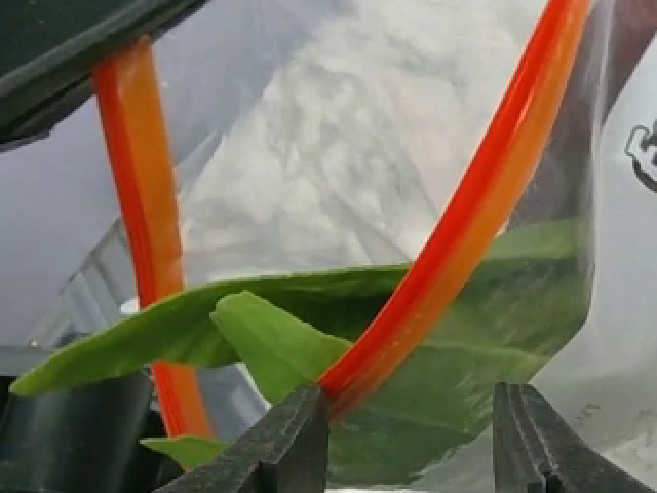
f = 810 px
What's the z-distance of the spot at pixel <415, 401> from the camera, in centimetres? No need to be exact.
It's 16 centimetres away.
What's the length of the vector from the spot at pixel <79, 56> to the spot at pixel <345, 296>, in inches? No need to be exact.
It comes to 3 inches.
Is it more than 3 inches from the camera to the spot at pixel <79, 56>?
yes
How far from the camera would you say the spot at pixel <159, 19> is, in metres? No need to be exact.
I'd estimate 0.15 metres.
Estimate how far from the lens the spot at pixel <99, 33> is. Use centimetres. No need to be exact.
Approximately 15 centimetres.
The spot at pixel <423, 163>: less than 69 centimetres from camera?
yes
